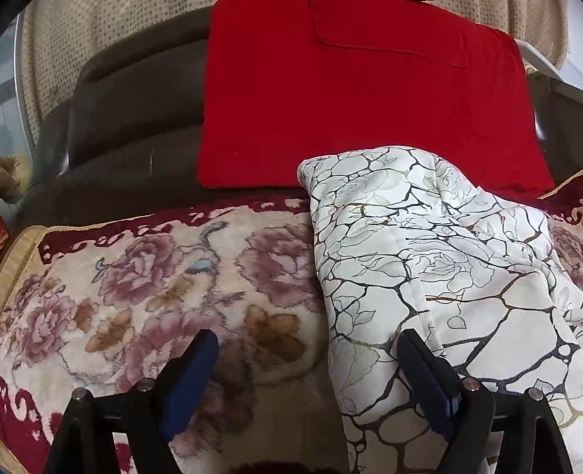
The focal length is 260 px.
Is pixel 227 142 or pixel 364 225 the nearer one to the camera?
pixel 364 225

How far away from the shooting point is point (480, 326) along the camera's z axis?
0.109m

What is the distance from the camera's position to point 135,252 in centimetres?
33.6

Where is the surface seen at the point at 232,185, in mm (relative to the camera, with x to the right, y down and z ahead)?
(-105, -93, 445)

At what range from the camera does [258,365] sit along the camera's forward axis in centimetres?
17.8

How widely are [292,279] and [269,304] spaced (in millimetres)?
40

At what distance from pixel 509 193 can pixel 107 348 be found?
2.492 feet

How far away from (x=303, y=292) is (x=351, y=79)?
440 millimetres

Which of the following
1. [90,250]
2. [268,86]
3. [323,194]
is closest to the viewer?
[323,194]

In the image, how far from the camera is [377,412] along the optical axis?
0.313 feet

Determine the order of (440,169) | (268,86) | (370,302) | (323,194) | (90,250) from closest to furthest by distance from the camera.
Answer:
1. (370,302)
2. (440,169)
3. (323,194)
4. (90,250)
5. (268,86)

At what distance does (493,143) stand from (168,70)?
0.757 meters

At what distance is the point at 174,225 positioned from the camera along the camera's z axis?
0.379 metres

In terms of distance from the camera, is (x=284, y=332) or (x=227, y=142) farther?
(x=227, y=142)

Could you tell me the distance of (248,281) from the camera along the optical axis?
24.7 cm

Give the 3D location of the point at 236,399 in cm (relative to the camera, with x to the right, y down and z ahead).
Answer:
(-4.2, 11.6, 15.5)

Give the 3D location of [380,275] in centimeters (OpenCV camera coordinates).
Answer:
(5.8, 2.5, 16.0)

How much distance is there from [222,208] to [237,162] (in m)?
0.103

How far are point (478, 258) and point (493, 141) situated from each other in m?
0.504

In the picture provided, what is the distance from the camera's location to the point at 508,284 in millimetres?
124

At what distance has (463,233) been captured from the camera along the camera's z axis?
172 mm

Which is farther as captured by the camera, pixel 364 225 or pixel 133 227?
pixel 133 227

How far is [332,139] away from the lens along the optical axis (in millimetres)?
449
